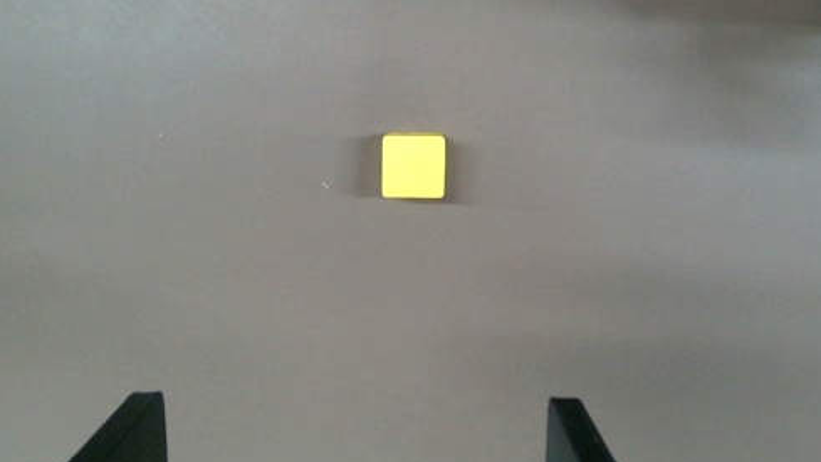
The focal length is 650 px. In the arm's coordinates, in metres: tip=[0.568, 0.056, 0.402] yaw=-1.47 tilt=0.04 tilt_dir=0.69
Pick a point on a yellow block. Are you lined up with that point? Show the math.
Yellow block: pixel (413, 157)
Going straight down, the gripper lands at: (398, 206)
Offset right in the image ≈ 0.014 m
Offset up in the image ≈ 0.045 m
Image right, in the arm's axes = (cos(yaw), sin(yaw)) = (cos(-1.47), sin(-1.47)) = (0.101, -0.995)
Image up, in the arm's axes = (-sin(yaw), cos(yaw)) = (0.995, 0.101)
Move = offset right × image right + offset up × image up = 0.014 × (0.101, -0.995) + 0.045 × (0.995, 0.101) = (0.046, -0.009) m
New position = tip + move = (0.568, 0.056) + (0.046, -0.009) = (0.614, 0.047) m
Distance to move = √(0.046² + (-0.009)²) = 0.047 m
Lined up (within 0.02 m)? 0.047 ≥ 0.02, so no
